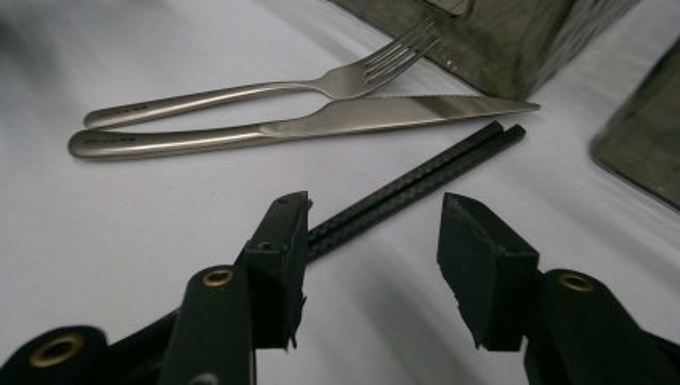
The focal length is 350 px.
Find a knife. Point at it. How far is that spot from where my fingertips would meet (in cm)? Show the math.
Where the fingertips would meet: at (366, 219), depth ≈ 11.2 cm
Knife: at (374, 114), depth ≈ 16.4 cm
Ahead = object depth − fingertip depth = 16.4 − 11.2 = 5.2 cm
Right of the fingertips ≈ 0.8 cm
Down from the fingertips ≈ -4.5 cm
Distance = √(ahead² + right² + down²) = √(5.2² + 0.8² + (-4.5)²) = 6.9 cm
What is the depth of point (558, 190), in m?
0.14
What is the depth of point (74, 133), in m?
0.19
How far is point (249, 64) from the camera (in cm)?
20.1
